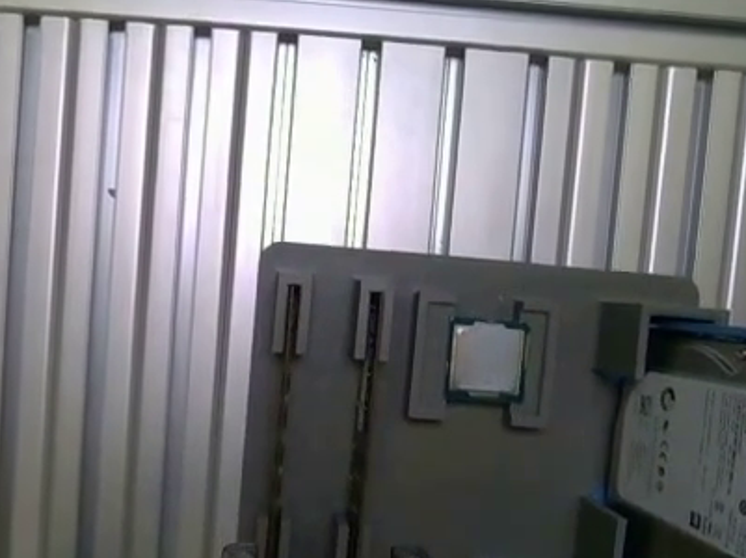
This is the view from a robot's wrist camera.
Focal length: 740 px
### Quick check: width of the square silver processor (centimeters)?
3.4

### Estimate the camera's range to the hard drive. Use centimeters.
25.4

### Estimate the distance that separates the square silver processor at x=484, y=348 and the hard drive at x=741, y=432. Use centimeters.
10.5

